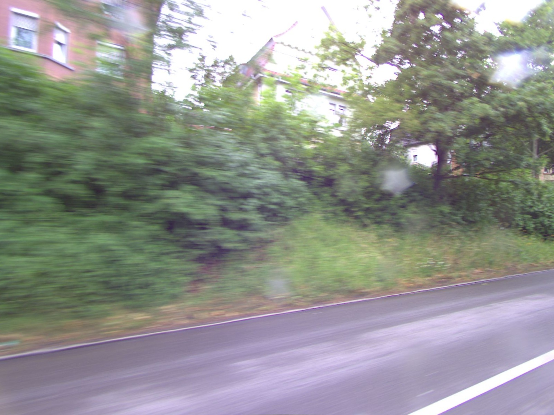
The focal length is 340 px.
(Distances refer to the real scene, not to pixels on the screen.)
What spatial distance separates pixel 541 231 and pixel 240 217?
14.4 m

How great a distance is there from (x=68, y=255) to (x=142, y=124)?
2.50 metres

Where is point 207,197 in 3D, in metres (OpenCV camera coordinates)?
(-1.30, -0.17, 6.42)

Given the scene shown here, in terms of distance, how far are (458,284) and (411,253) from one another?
131cm

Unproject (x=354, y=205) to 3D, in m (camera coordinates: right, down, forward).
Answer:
(2.32, -0.05, 10.19)

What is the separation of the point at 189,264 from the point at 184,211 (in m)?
0.90

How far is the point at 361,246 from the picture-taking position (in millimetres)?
8728

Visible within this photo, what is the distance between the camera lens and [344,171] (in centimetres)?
1020

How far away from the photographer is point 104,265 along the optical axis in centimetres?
514

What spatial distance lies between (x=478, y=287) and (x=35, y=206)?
887 cm

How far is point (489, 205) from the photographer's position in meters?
13.8

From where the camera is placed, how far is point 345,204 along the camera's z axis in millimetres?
10307

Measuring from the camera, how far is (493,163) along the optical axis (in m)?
11.0

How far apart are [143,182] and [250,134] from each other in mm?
3621

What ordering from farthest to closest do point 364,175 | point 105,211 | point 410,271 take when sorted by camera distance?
point 364,175 > point 410,271 > point 105,211

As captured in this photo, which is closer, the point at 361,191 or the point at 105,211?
the point at 105,211

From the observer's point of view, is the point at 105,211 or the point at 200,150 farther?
the point at 200,150

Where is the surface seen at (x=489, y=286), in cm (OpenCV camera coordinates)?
(502, 180, 791)

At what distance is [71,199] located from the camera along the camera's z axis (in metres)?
6.08

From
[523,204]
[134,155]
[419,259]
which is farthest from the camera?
[523,204]

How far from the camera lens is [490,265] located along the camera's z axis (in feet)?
32.8

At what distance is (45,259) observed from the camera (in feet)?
15.4

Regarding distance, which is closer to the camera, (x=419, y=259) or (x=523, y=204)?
(x=419, y=259)
